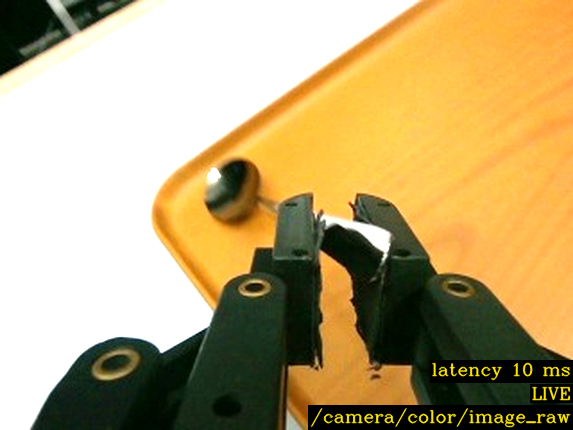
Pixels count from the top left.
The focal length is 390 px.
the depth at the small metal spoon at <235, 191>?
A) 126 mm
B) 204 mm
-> B) 204 mm
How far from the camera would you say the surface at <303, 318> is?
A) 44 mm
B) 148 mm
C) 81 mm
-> C) 81 mm
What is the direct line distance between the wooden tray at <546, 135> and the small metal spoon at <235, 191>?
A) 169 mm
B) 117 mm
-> A) 169 mm
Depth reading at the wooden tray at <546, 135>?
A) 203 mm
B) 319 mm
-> A) 203 mm
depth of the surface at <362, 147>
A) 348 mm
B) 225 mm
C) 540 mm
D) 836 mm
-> B) 225 mm
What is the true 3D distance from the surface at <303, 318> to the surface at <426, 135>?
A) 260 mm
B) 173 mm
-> B) 173 mm
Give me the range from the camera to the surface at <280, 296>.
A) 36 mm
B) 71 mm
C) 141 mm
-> B) 71 mm
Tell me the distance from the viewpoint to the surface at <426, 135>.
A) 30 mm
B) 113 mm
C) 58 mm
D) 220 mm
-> D) 220 mm
